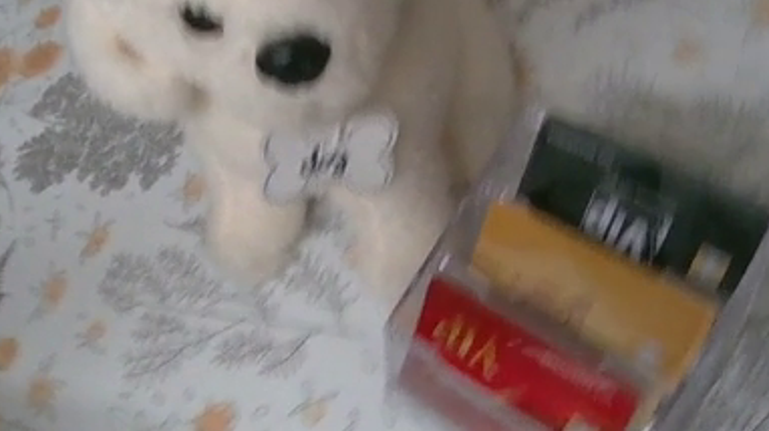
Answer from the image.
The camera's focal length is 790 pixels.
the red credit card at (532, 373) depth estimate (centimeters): 28.5
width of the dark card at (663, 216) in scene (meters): 0.035
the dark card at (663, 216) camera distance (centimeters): 27.8
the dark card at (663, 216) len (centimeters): 8.5
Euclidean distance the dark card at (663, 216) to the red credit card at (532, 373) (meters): 0.073
